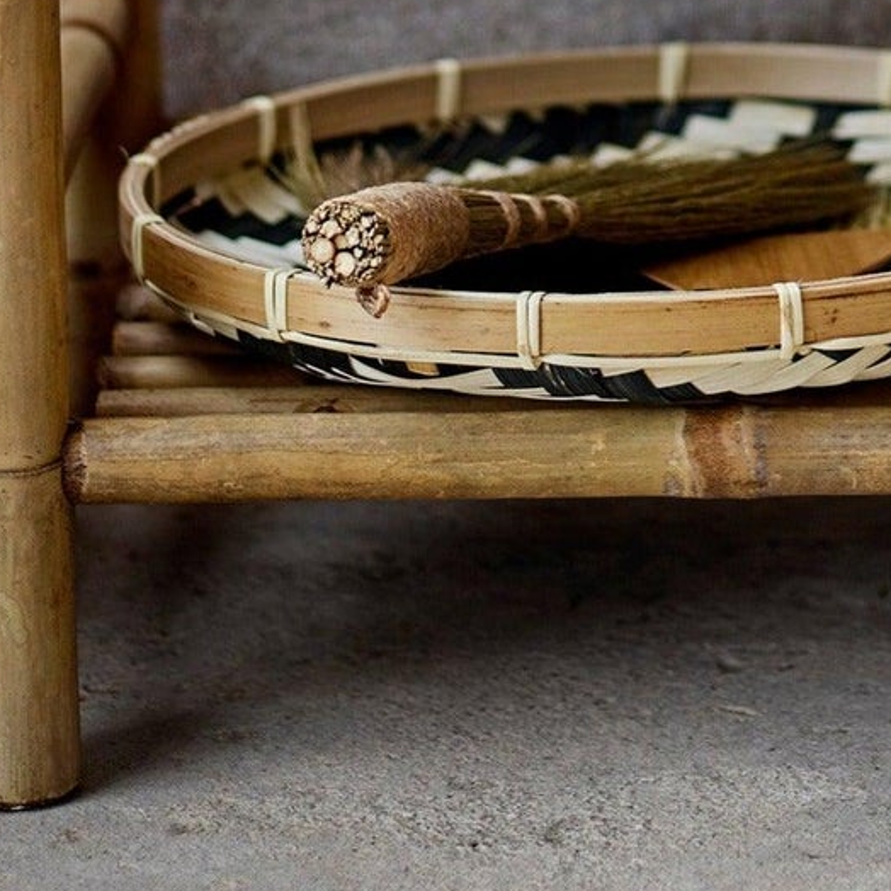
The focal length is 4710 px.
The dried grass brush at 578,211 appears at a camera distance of 146.2 centimetres.
